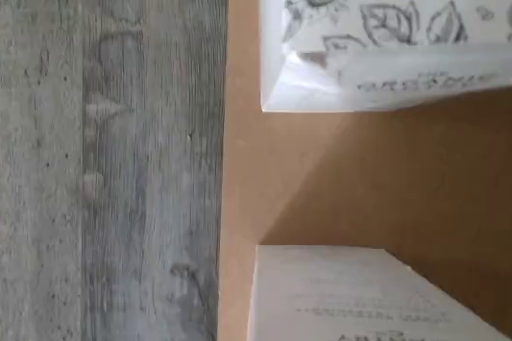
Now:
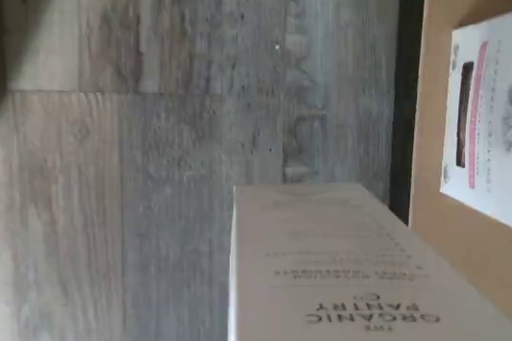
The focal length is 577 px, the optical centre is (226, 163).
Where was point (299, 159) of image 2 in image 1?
[105, 92]
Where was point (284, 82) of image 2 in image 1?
out of view
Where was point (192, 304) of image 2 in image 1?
out of view
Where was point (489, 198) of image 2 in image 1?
[267, 60]
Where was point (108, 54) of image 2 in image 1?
out of view
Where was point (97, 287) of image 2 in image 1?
out of view
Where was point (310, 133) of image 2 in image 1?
[120, 56]
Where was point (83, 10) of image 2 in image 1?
out of view
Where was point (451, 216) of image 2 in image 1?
[281, 148]
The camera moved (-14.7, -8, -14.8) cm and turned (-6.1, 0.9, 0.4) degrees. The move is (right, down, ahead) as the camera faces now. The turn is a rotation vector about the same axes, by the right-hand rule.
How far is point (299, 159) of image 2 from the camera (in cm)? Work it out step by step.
Match in image 1: (105, 92)
Lens distortion: small
Without the rotation = (105, 92) rotated by (6.1, -0.9, -0.4) degrees = (92, 29)
Shift in x = 92 - 299 = -207 px
Pixels from centre = 92 - 226 = -134 px
Depth = (focal length * move right - pixels from centre * move ahead) / shift = (577 * (-14.7) - (-134) * (-14.8)) / (-207) = (-8481.9 - 1983.2) / (-207) = -10465.1 / (-207) = 50.6 cm
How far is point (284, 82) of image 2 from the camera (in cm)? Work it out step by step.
Match in image 1: out of view, so can't triangulate
Estimated depth: about 49.9 cm
